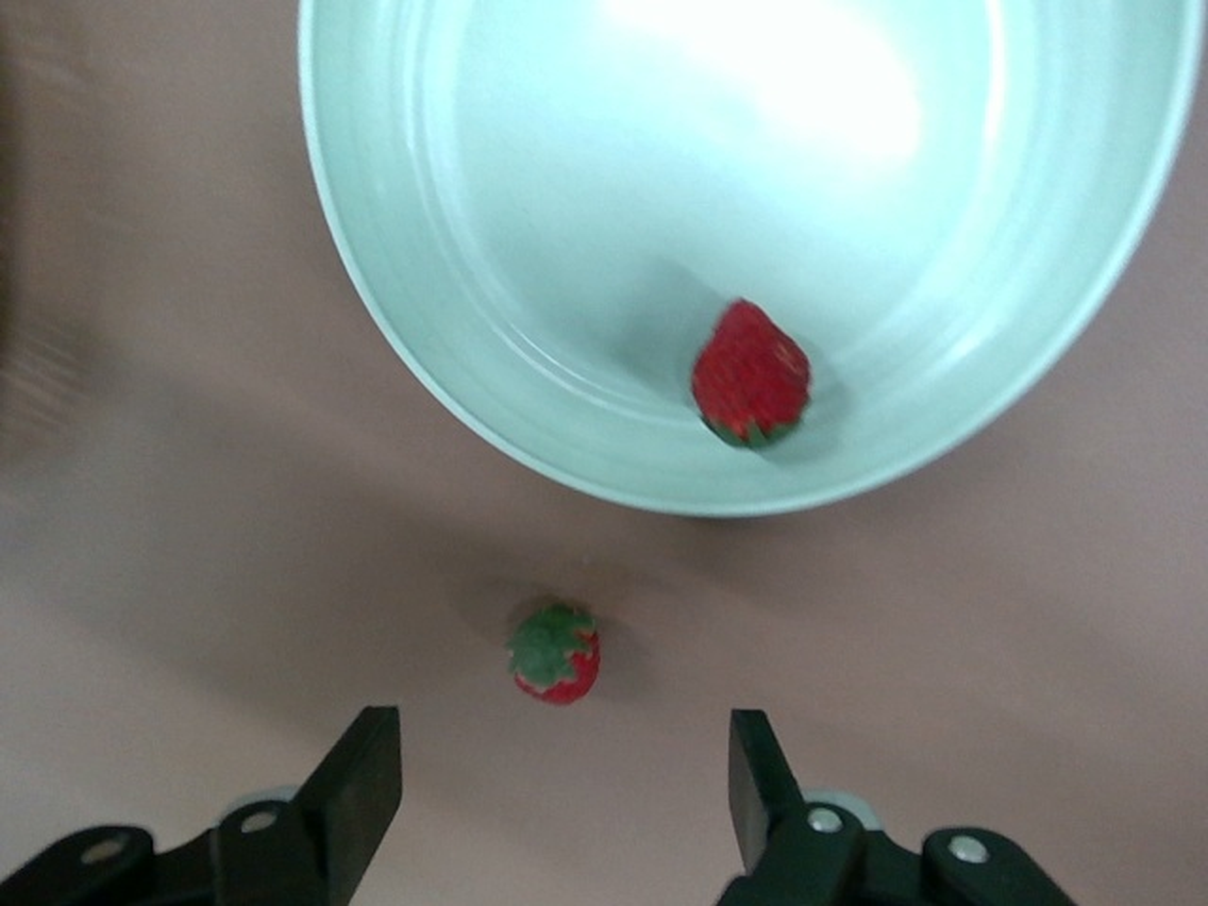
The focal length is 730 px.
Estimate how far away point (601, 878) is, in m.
0.304
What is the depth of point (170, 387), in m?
0.240
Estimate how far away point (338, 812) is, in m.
0.121
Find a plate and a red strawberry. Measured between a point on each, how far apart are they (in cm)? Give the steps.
Plate: at (555, 184), depth ≈ 19.5 cm
Red strawberry: at (748, 372), depth ≈ 18.3 cm
Gap across the image ≈ 7.1 cm
Depth gap = 19.5 − 18.3 = 1.2 cm
Distance = √(gap across the image² + depth gap²) = √(7.1² + 1.2²) = 7.2 cm
